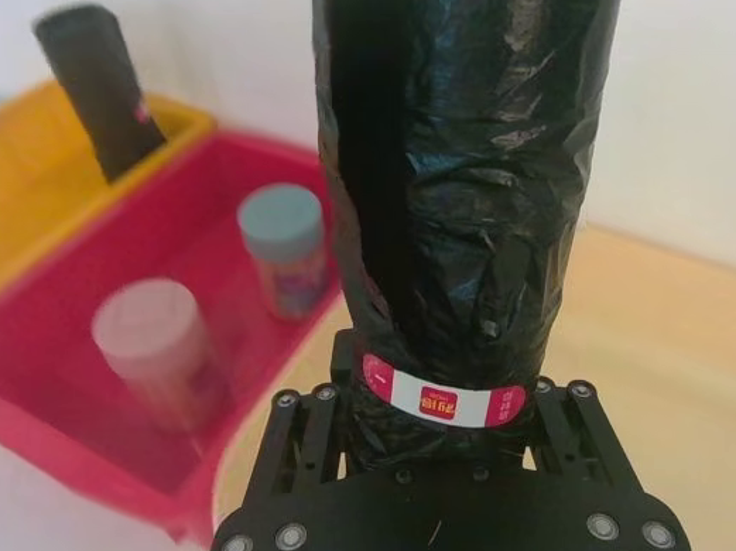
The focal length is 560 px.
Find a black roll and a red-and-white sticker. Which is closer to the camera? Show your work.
Black roll: pixel (81, 38), depth ≈ 33.9 cm
Red-and-white sticker: pixel (428, 400), depth ≈ 11.2 cm
Depths: 11.2 < 33.9
Answer: red-and-white sticker
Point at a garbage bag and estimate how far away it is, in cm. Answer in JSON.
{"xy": [464, 31], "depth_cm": 7.5}
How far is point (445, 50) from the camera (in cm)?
7.7
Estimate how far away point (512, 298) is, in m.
0.097
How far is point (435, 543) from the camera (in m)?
0.099
